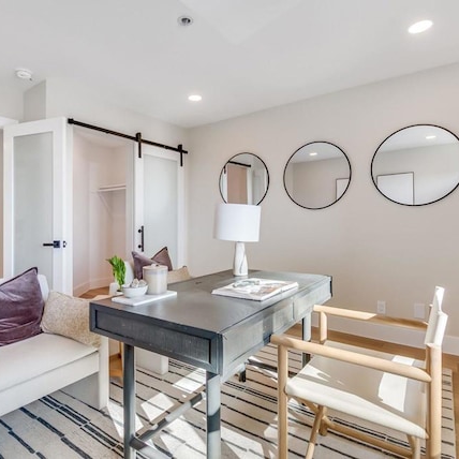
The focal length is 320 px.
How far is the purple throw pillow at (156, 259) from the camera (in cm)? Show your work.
Edges: (132, 266), (171, 261)
Actual size ~ 31.5 cm
Apparent size = sqrt((171 - 132)**2 + (266 - 261)**2) = 39 px
Depth = focal length * actual size / apparent size = 320 * 31.5 / 39 = 258.5 cm
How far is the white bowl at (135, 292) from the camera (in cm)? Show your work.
Edges: (122, 291), (147, 290)
Actual size ~ 11.3 cm
Apparent size = sqrt((147 - 122)**2 + (291 - 290)**2) = 25 px
Depth = focal length * actual size / apparent size = 320 * 11.3 / 25 = 144.6 cm
